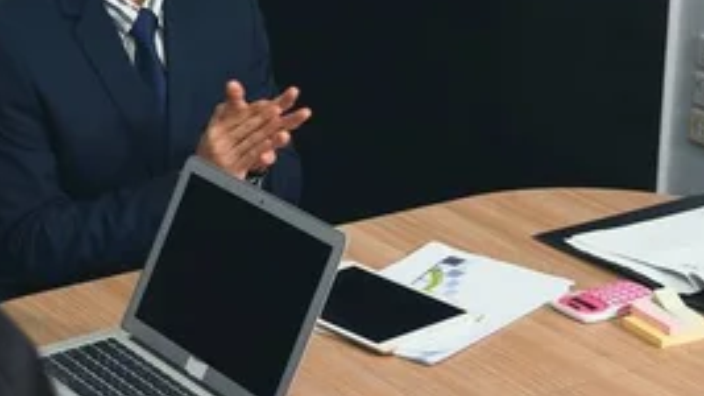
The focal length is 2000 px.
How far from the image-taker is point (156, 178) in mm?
2785

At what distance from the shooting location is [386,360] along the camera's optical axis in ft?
7.54

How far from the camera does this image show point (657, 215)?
2.74 m

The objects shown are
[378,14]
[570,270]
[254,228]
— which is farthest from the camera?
[378,14]

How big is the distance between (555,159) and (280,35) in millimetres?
760

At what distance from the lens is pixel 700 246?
259 centimetres

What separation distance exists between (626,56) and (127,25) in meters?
1.67

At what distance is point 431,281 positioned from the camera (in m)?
2.51

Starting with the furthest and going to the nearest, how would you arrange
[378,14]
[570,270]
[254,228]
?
[378,14] > [570,270] > [254,228]

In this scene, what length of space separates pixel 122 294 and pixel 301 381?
0.34 m

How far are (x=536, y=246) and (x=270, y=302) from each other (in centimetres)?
61

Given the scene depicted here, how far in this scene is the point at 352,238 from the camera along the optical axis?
2.66 metres

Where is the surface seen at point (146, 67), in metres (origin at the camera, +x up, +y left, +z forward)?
(0.18, 0.29, 2.80)

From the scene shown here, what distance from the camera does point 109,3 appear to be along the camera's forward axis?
2.77m

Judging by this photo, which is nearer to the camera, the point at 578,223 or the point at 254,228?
the point at 254,228

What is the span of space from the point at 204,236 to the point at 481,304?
1.30ft

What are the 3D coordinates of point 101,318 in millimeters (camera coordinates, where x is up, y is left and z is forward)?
(-145, 302, 2395)

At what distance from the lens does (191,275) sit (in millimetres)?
2238

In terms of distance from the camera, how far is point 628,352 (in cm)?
233

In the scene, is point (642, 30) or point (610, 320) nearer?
point (610, 320)

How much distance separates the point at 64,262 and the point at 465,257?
530 millimetres

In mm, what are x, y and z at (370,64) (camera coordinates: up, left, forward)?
(256, -35, 3870)

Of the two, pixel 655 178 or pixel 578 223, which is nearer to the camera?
pixel 578 223
